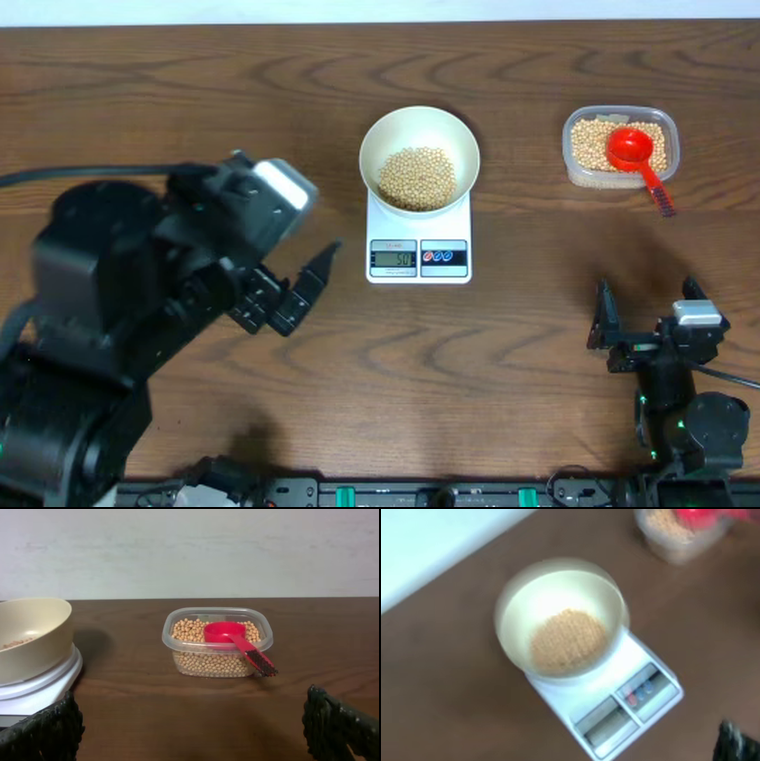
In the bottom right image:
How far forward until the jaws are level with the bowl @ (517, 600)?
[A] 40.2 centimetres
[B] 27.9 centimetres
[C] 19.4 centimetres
[A] 40.2 centimetres
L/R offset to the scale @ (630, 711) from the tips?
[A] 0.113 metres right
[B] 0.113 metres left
[A] 0.113 metres right
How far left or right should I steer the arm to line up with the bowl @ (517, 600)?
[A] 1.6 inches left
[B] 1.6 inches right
[A] 1.6 inches left
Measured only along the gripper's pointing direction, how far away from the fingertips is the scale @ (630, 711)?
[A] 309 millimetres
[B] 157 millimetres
[A] 309 millimetres
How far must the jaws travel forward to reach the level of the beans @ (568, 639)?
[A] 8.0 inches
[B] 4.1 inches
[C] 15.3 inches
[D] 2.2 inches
[C] 15.3 inches
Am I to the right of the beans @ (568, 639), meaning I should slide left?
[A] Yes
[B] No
[B] No
